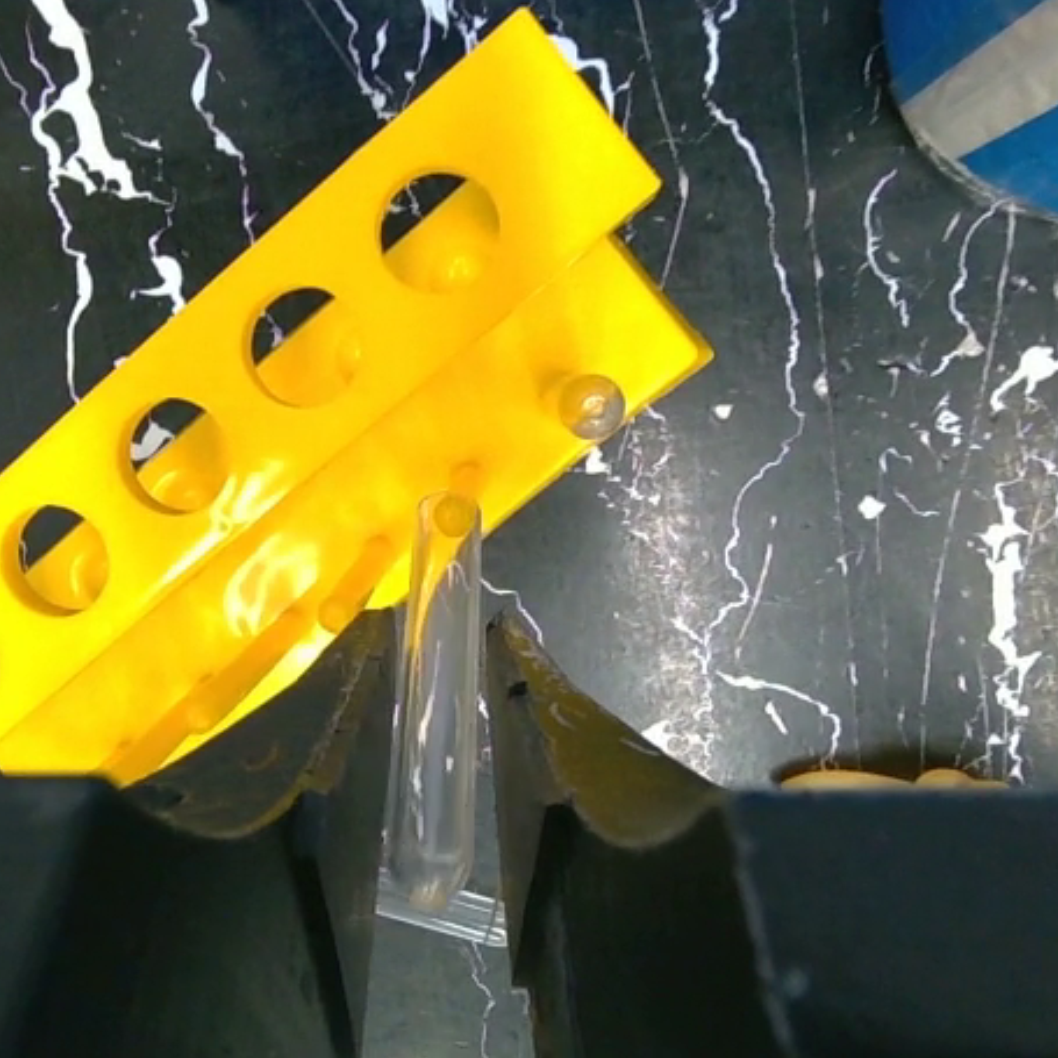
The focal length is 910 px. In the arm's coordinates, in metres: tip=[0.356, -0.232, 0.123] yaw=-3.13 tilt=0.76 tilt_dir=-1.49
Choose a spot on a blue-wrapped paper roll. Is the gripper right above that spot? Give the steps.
Blue-wrapped paper roll: at (1038, 61)
Where the gripper would land: (441, 624)
Gap right in the picture ~ 0.114 m
Gap up in the picture ~ 0.108 m
Picture right, in the arm's axes = (cos(yaw), sin(yaw)) = (cos(-3.13), sin(-3.13)) = (-1.000, -0.012)
Picture up, in the arm's axes = (-sin(yaw), cos(yaw)) = (0.012, -1.000)
Move = gap right * picture right + gap up * picture up = 0.114 * (-1.000, -0.012) + 0.108 * (0.012, -1.000) = (-0.113, -0.109) m
Goal = tip + move = (0.356, -0.232) + (-0.113, -0.109) = (0.243, -0.341) m
Length of the move = sqrt((-0.113)**2 + (-0.109)**2) = 0.157 m
Lined up (within 0.02 m)? 0.157 >= 0.02, so no
